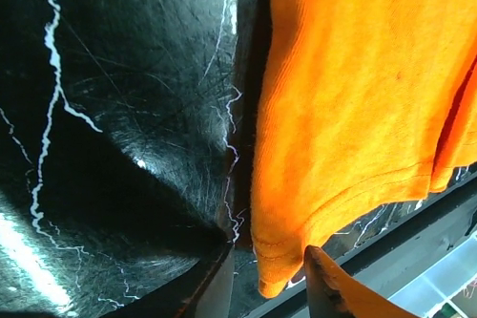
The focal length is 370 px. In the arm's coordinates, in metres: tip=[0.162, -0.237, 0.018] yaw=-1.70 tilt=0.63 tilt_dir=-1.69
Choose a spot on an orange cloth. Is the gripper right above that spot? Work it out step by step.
Orange cloth: pixel (374, 53)
Where the gripper would land: (265, 252)
Offset right in the image: about 0.042 m
Offset up in the image: about 0.071 m
Image right, in the arm's axes = (cos(yaw), sin(yaw)) = (cos(-1.70), sin(-1.70)) = (-0.129, -0.992)
Image up, in the arm's axes = (-sin(yaw), cos(yaw)) = (0.992, -0.129)
Move = offset right * image right + offset up * image up = 0.042 * (-0.129, -0.992) + 0.071 * (0.992, -0.129) = (0.065, -0.051) m
New position = tip + move = (0.162, -0.237) + (0.065, -0.051) = (0.227, -0.288) m
Length of the move = sqrt(0.065^2 + (-0.051)^2) = 0.083 m
Lined up (within 0.02 m)? 0.083 >= 0.02, so no
